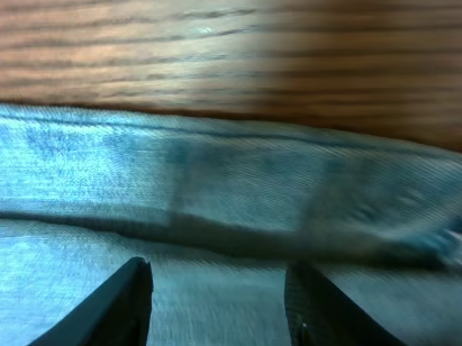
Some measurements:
Distance from the jaw tips to the denim located at (19, 196) along the approach axis?
Answer:
approximately 1.2 inches
What lateral offset do the fingertips have to make up to be aligned with the denim located at (19, 196)?
Answer:
left by 2.6 inches
Robot, how far up or down in your own frame do you need to shift to line up with the denim located at (19, 196)?
Answer:
up by 0.2 inches
